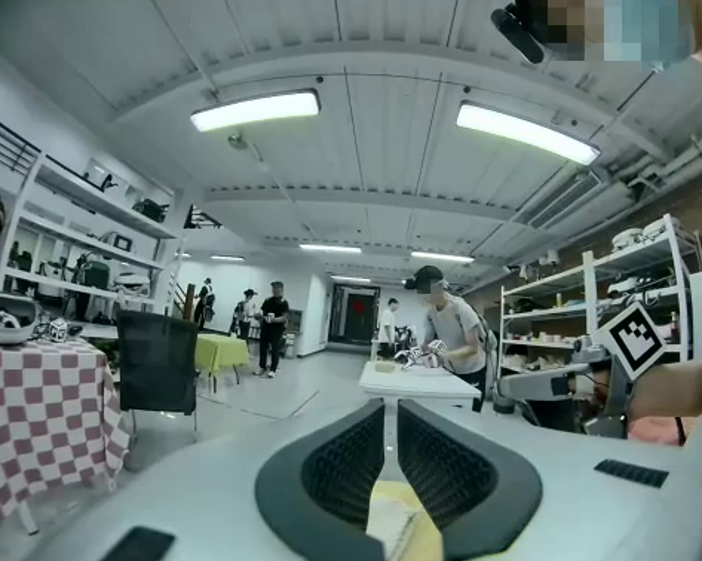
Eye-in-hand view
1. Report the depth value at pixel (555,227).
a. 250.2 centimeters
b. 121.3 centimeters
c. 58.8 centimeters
a. 250.2 centimeters
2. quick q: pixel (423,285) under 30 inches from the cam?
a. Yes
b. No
b. No
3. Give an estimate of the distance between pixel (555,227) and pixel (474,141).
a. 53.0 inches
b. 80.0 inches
b. 80.0 inches
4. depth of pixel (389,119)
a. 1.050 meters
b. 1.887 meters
b. 1.887 meters
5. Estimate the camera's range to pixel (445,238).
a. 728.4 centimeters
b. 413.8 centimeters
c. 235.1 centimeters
b. 413.8 centimeters
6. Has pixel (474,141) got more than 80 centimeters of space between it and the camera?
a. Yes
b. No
a. Yes
